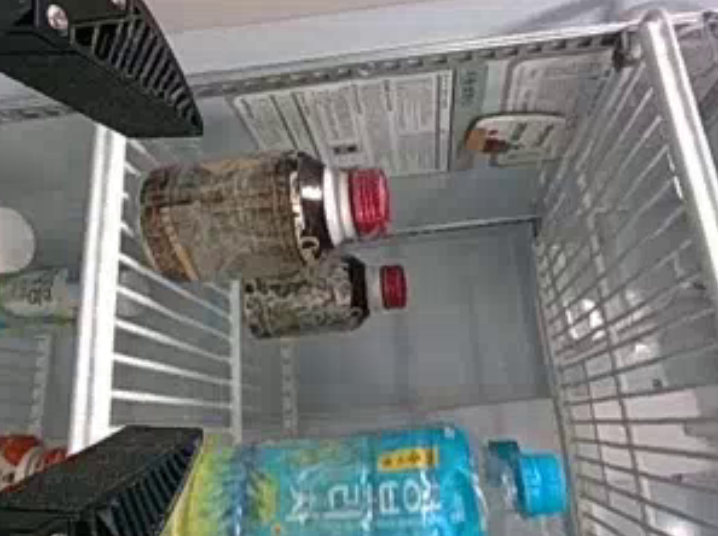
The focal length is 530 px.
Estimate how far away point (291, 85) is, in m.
0.32
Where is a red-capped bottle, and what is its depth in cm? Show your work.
Location: (313, 300)
Opposite edges: (242, 305), (405, 285)
Size in the image = sqrt((405 - 242)^2 + (305 - 285)^2) = 164 px
Actual size: about 13.0 cm
Depth = focal length * actual size / size in the image = 530 * 13.0 / 164 = 42.0 cm
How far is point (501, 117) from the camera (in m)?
0.37
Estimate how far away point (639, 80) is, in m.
0.30
